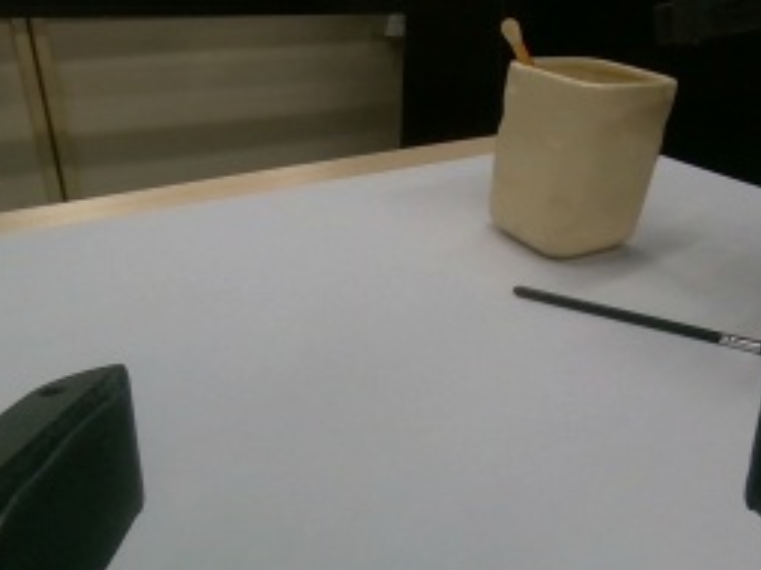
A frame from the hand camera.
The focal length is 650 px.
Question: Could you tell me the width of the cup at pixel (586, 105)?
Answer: It measures about 3.9 inches.

